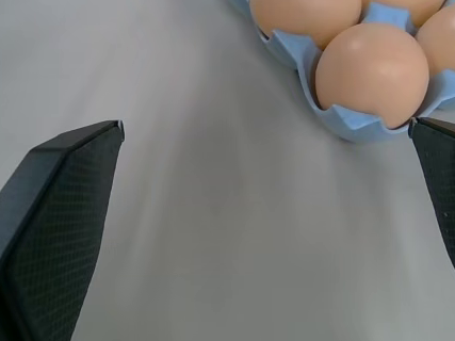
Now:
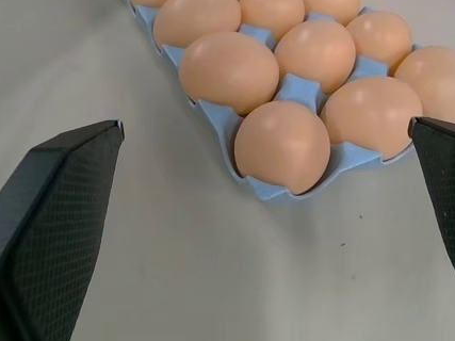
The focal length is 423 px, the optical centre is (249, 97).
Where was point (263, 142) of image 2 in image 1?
[350, 66]
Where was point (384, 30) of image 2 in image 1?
out of view
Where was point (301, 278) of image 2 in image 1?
[396, 222]
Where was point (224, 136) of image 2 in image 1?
[303, 67]
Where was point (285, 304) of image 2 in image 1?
[379, 248]
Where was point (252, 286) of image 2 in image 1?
[339, 228]
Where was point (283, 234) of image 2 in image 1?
[372, 176]
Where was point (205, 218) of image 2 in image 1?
[282, 158]
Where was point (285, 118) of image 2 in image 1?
[374, 39]
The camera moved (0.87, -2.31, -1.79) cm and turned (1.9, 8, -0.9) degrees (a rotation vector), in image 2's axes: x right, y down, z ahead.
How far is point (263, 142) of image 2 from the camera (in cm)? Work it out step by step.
In image 1: (350, 66)
Lens distortion: small
With the camera's turn undone = (350, 66) rotated by (-1.9, -8, 0.9) degrees = (289, 82)
Shift in y = 82 - 142 = -60 px
Pixels from centre = 82 - 97 = -15 px
Depth = (focal length × move down - pixels from centre × move ahead) / shift = (423 × (-2.31) - (-15) × (-1.79)) / (-60) = (-977.13 - 26.85) / (-60) = -1003.98 / (-60) = 16.7 cm
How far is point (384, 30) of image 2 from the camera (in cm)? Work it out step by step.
In image 1: out of view, so can't triangulate
Depth ≈ 23.3 cm
